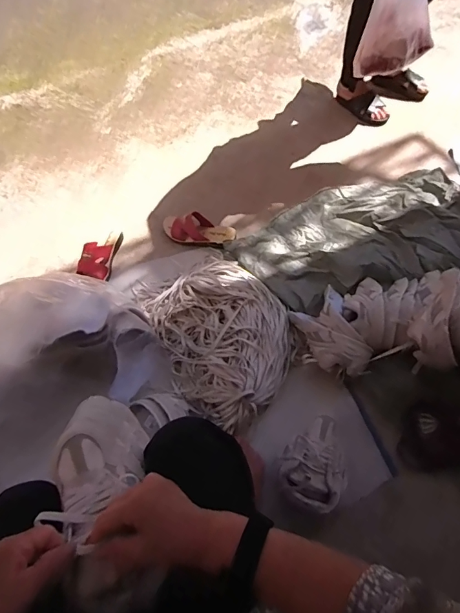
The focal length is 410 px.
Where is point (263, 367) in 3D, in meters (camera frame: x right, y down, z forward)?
(0.076, 0.139, 0.941)

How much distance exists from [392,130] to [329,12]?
861mm

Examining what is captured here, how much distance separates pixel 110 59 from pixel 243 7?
0.702 m

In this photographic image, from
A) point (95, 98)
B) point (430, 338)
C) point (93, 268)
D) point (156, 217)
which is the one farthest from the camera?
point (95, 98)

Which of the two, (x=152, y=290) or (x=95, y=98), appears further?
(x=95, y=98)

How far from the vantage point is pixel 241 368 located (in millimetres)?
926

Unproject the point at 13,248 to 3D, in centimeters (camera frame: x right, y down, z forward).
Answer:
(-65.5, -17.7, 125.3)

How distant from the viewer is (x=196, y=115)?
1.555m

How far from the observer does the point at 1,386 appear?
848mm

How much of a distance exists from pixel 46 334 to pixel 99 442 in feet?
1.325

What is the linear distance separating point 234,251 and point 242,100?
760mm

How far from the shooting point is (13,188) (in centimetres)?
137.0

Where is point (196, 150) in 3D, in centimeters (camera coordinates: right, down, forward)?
(-11.9, -54.9, 145.5)

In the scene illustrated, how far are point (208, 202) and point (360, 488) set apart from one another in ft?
2.969

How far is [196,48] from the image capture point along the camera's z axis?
5.833ft

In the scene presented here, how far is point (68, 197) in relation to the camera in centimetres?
134.8

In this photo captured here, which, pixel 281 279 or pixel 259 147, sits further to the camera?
pixel 259 147

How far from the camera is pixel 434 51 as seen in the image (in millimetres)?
1693

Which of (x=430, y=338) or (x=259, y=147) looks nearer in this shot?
(x=430, y=338)

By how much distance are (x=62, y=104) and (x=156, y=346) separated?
1180 millimetres

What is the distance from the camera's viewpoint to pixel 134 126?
1531 mm

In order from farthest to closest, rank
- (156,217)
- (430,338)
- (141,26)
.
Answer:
(141,26) → (156,217) → (430,338)

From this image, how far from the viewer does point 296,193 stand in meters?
1.349
